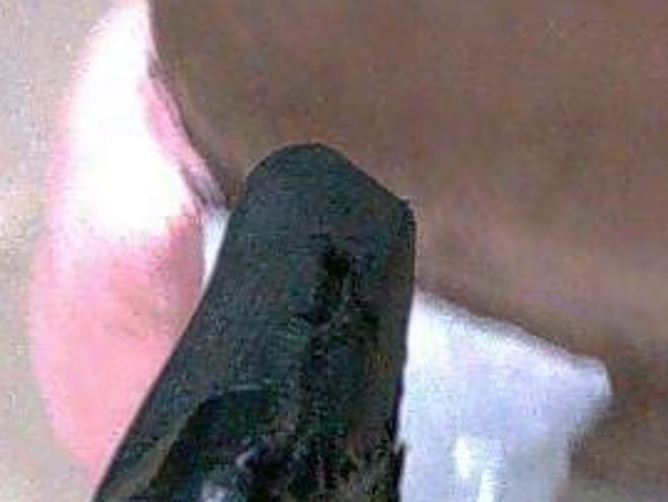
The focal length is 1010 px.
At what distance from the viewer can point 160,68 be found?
2.546 feet

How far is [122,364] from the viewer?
0.839m

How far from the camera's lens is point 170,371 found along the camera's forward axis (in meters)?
0.070

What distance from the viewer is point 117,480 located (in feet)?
0.215

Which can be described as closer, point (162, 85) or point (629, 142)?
point (629, 142)

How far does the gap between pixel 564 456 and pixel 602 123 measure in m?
0.191

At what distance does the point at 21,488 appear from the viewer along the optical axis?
3.323 feet

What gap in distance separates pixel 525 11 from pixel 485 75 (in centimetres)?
5.7

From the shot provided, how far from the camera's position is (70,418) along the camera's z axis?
933 mm

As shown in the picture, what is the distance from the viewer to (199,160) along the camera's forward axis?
2.415ft

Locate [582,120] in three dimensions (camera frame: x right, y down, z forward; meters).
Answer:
(0.147, -0.077, 0.585)

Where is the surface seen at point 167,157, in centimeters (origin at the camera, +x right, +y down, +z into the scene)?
(-11.7, -6.8, 75.1)

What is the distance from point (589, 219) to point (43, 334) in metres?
0.552

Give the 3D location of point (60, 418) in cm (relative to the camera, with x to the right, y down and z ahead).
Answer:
(-23.1, 14.2, 95.3)

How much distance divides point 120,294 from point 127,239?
6.0 cm

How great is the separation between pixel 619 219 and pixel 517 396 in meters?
0.112

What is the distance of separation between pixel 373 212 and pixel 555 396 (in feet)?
1.552

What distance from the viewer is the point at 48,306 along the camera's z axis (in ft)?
3.002

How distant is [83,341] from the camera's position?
867 mm
